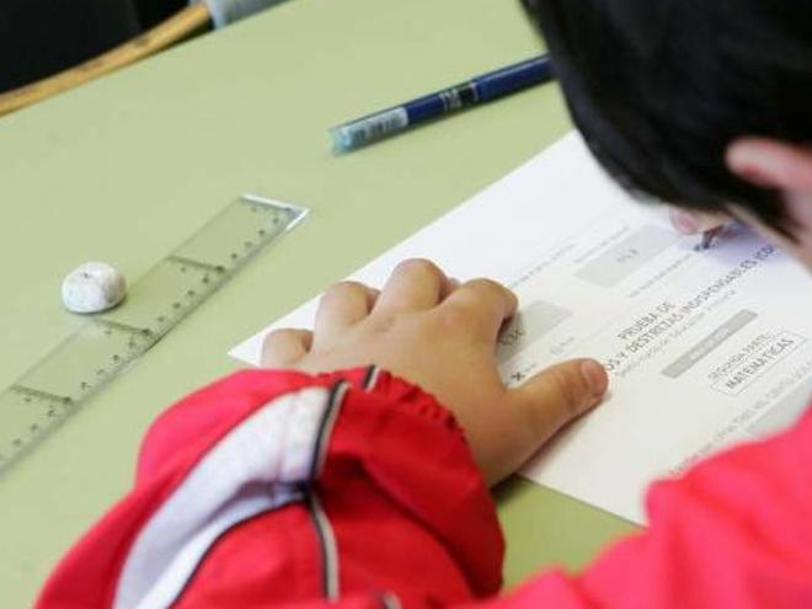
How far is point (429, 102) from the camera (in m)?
1.310
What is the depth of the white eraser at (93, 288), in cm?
122.7
